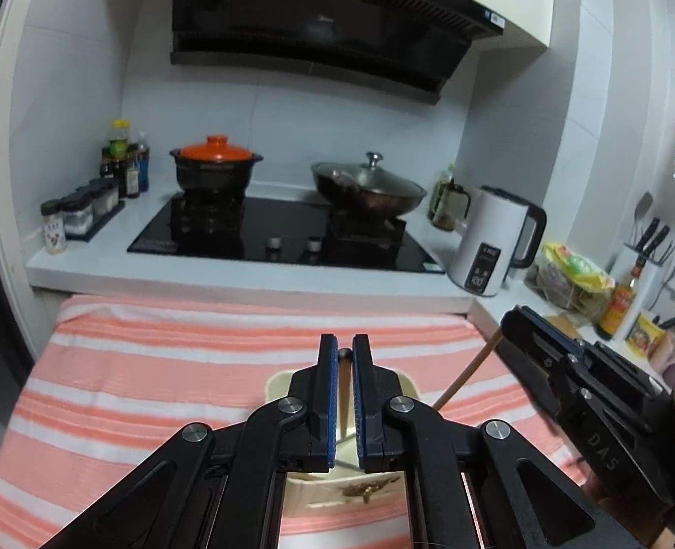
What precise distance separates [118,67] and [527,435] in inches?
54.00

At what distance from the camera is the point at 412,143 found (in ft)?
3.431

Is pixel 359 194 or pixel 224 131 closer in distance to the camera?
pixel 359 194

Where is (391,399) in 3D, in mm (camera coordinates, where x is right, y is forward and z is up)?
(15, 83, -36)

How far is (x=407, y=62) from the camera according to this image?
2.503 ft

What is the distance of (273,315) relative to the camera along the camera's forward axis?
0.546 m

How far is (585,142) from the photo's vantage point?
0.620 m

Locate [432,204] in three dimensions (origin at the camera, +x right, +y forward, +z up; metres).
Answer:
(0.374, 1.161, 0.274)

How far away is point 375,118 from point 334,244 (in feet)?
1.745

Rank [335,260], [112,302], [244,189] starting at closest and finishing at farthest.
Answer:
[112,302] → [335,260] → [244,189]

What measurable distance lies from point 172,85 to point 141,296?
733 mm

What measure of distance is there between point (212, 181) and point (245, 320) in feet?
1.182

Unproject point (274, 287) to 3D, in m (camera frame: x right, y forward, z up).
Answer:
(-0.116, 0.560, -0.023)

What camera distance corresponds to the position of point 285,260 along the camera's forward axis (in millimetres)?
653

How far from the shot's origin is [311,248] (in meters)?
0.689

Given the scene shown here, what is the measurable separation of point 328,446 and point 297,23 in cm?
92.6

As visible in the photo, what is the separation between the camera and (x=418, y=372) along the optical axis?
50.7cm

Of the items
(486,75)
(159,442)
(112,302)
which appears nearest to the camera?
(159,442)

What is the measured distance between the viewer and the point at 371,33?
679mm

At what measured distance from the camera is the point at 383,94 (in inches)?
36.78

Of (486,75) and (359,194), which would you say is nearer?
(359,194)

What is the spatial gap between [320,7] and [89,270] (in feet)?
2.765

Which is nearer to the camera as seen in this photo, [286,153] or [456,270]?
[456,270]
